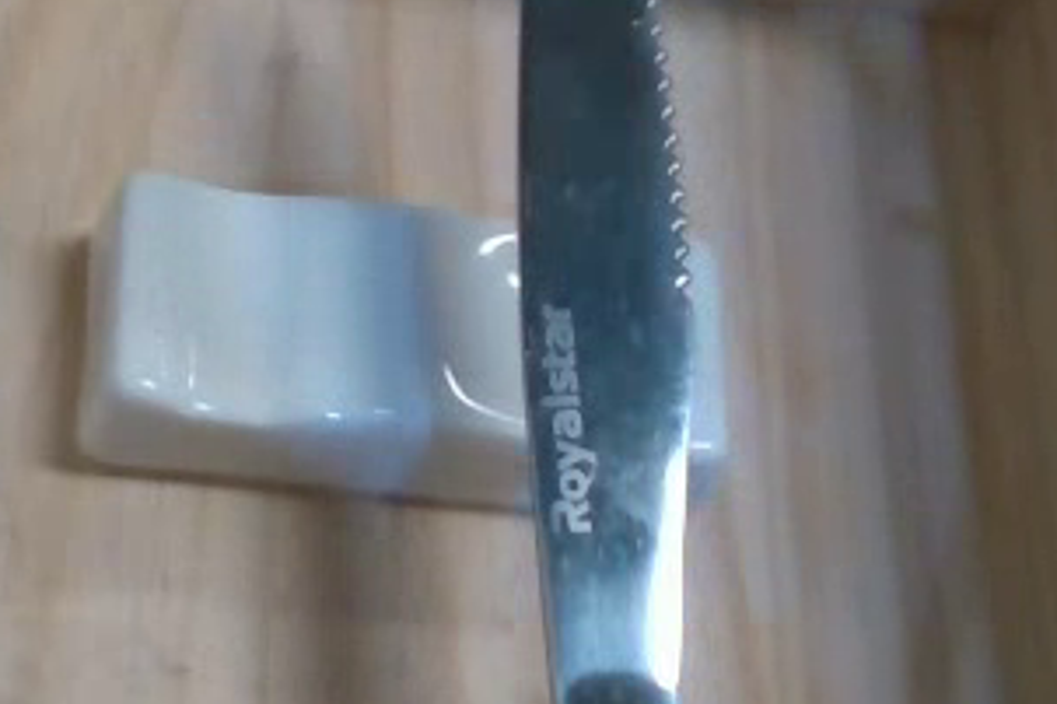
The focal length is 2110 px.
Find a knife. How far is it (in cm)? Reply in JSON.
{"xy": [603, 208], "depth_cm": 18.7}
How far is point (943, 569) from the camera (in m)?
0.260
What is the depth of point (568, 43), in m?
0.193
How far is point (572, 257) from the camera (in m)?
0.186
